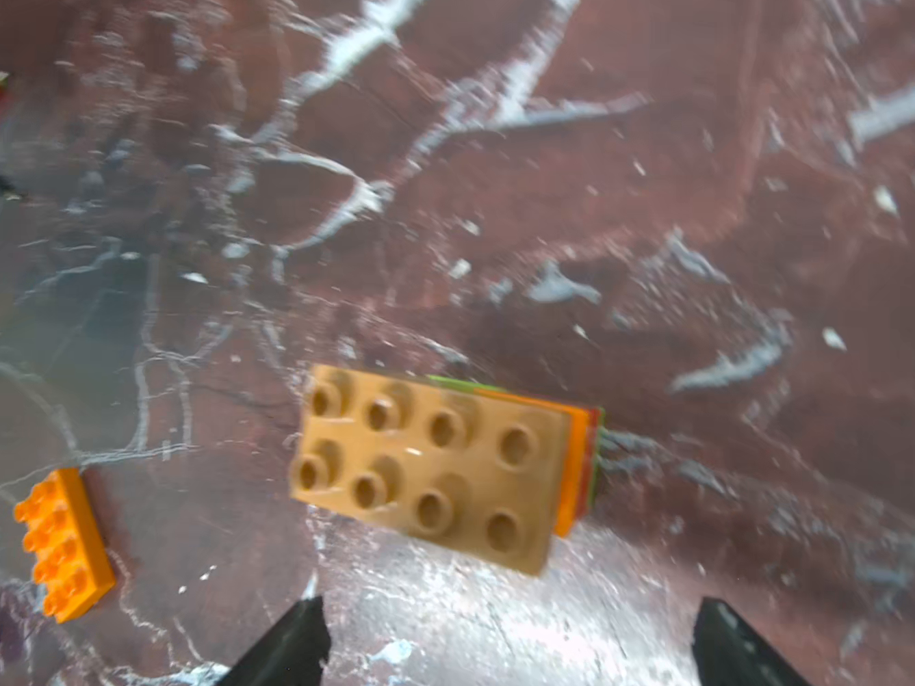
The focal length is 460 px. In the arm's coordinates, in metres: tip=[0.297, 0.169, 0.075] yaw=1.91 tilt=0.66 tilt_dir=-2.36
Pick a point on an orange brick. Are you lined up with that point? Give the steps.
Orange brick: pixel (63, 539)
Going straight down, the gripper lands at: (570, 542)
Gap right in the image: about -0.255 m
Gap up in the image: about -0.018 m
Image right, in the arm's axes = (cos(yaw), sin(yaw)) = (cos(1.91), sin(1.91)) = (-0.333, 0.943)
Image up, in the arm's axes = (-sin(yaw), cos(yaw)) = (-0.943, -0.333)
Move = gap right * image right + gap up * image up = -0.255 * (-0.333, 0.943) + (-0.018) * (-0.943, -0.333) = (0.102, -0.234) m
Goal = tip + move = (0.297, 0.169) + (0.102, -0.234) = (0.399, -0.065) m
Length of the move = sqrt(0.102^2 + (-0.234)^2) = 0.255 m
Lined up (within 0.02 m)? 0.255 >= 0.02, so no
